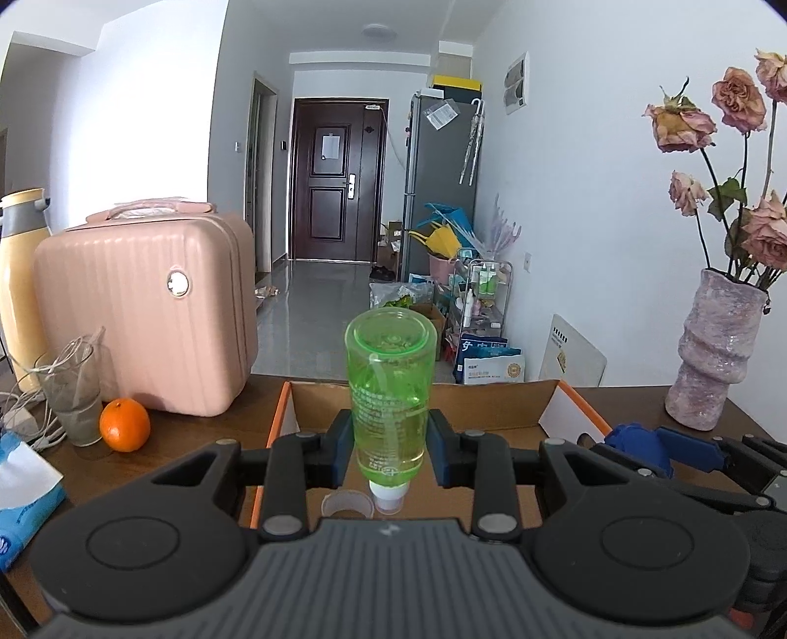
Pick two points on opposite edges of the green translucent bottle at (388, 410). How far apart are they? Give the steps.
Actual size ≈ 2.6 cm
Opposite edges: (352, 410), (427, 410)
Size in the image = 427 − 352 = 75 px
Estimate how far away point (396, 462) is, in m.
0.13
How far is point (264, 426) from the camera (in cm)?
41.3
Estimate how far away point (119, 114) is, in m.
1.93
